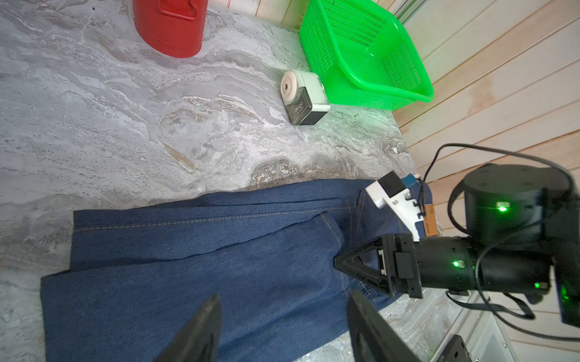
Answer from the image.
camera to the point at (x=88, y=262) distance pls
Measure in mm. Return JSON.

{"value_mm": 185}

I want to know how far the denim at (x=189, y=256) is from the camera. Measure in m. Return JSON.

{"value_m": 0.227}

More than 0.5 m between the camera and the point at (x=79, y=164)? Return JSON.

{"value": false}

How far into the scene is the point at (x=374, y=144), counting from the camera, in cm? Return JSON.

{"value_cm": 48.7}

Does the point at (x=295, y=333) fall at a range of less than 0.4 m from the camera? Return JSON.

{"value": true}

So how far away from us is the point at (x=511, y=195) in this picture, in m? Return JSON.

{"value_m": 0.176}

